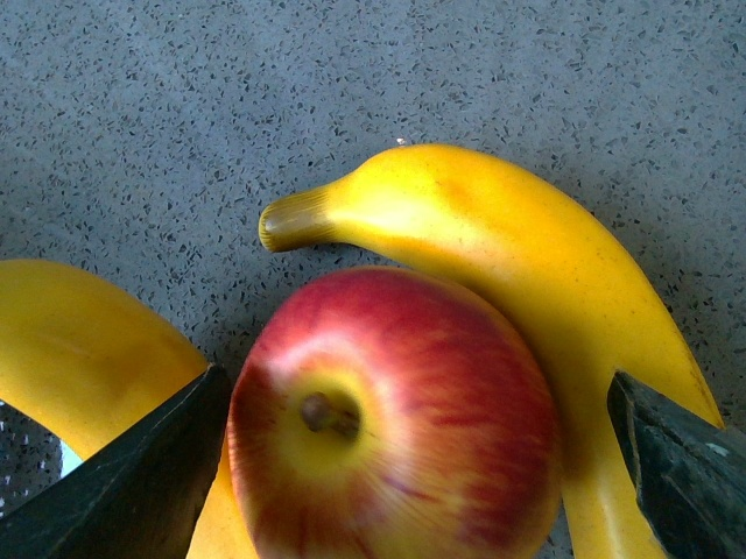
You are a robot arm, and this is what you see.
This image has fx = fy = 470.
Query: With two side-by-side cameras at this spot, which would have the bigger pixel offset between views: the banana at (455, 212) or the apple?
Result: The apple.
Query: Under the convention that brightness falls off with distance from the lens in a depth image, which object shows up more brightly, the banana or the apple?
Result: The apple.
